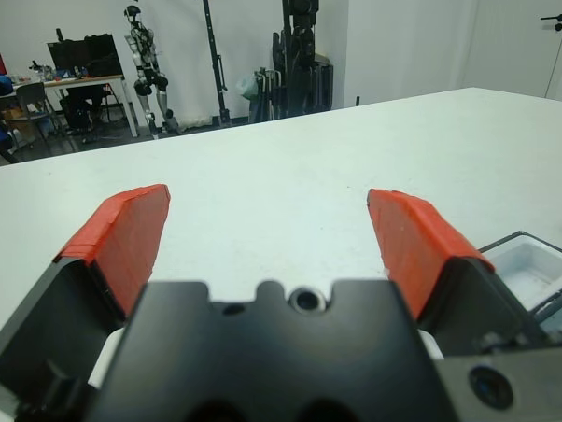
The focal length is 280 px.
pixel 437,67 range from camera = 1.740m
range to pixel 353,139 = 0.484m
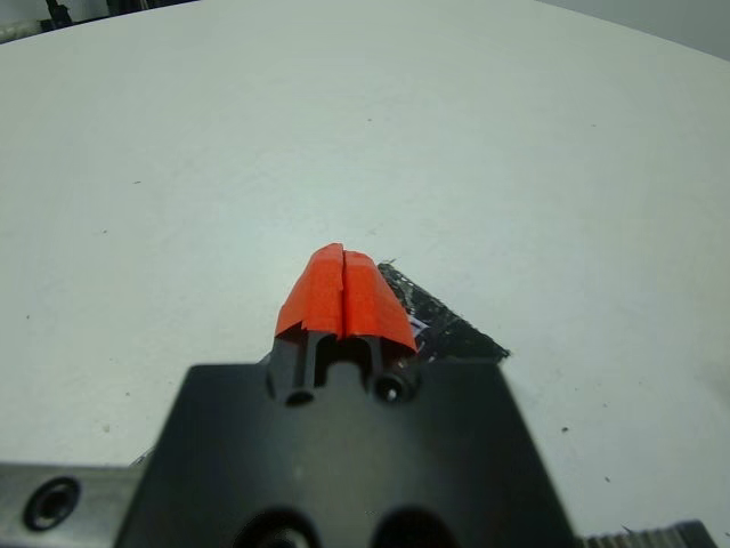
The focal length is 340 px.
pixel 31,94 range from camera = 0.200m
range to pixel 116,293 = 0.127m
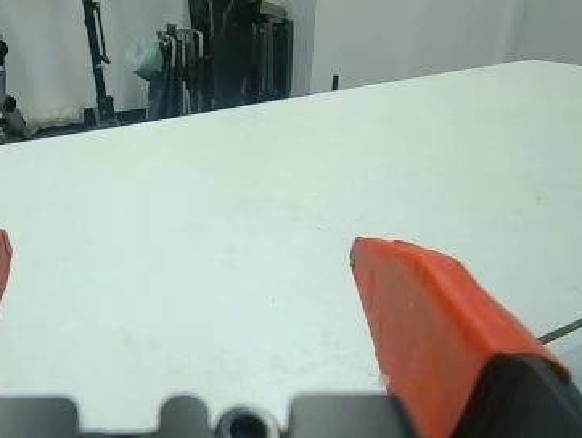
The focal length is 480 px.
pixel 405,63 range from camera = 1.933m
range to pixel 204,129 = 0.571m
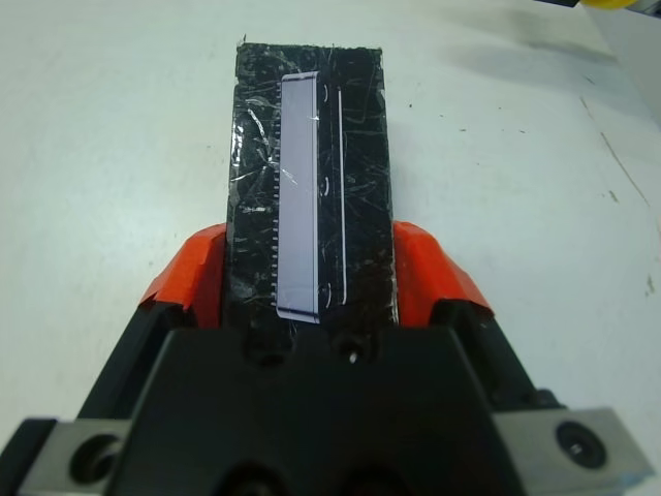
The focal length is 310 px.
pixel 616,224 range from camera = 0.160m
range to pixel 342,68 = 0.125m
